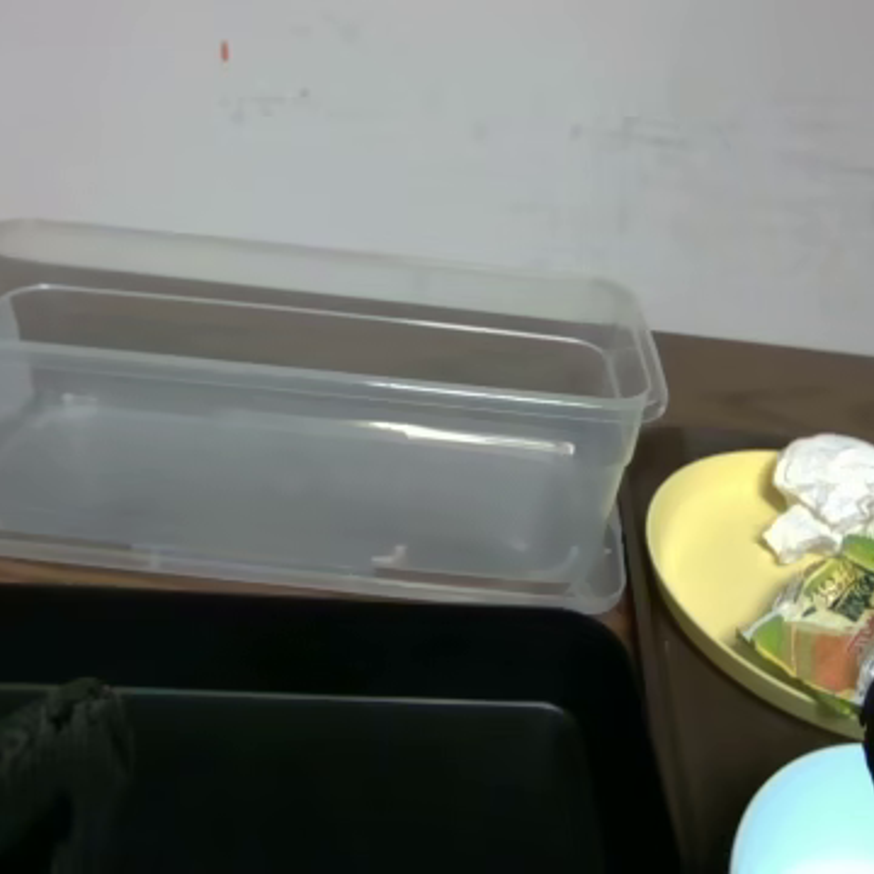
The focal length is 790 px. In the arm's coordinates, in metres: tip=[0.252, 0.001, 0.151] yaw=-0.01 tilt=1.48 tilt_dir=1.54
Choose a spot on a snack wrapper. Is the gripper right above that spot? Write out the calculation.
Snack wrapper: at (838, 603)
Where the gripper would land: below the image
Gap right in the image ≈ 0.175 m
Gap up in the image ≈ 0.194 m
Image right, in the arm's axes = (cos(yaw), sin(yaw)) = (cos(-0.01), sin(-0.01)) = (1.000, -0.010)
Image up, in the arm's axes = (-sin(yaw), cos(yaw)) = (0.010, 1.000)
Move = gap right × image right + gap up × image up = 0.175 × (1.000, -0.010) + 0.194 × (0.010, 1.000) = (0.177, 0.192) m
Target = tip + move = (0.252, 0.001) + (0.177, 0.192) = (0.429, 0.193) m
Length of the move = √(0.177² + 0.192²) = 0.261 m
Lined up (within 0.02 m)? 0.261 ≥ 0.02, so no
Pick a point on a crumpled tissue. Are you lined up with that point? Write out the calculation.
Crumpled tissue: at (846, 486)
Where the gripper would land: below the image
Gap right in the image ≈ 0.196 m
Gap up in the image ≈ 0.259 m
Image right, in the arm's axes = (cos(yaw), sin(yaw)) = (cos(-0.01), sin(-0.01)) = (1.000, -0.010)
Image up, in the arm's axes = (-sin(yaw), cos(yaw)) = (0.010, 1.000)
Move = gap right × image right + gap up × image up = 0.196 × (1.000, -0.010) + 0.259 × (0.010, 1.000) = (0.199, 0.257) m
Target = tip + move = (0.252, 0.001) + (0.199, 0.257) = (0.451, 0.258) m
Length of the move = √(0.199² + 0.257²) = 0.325 m
Lined up (within 0.02 m)? 0.325 ≥ 0.02, so no
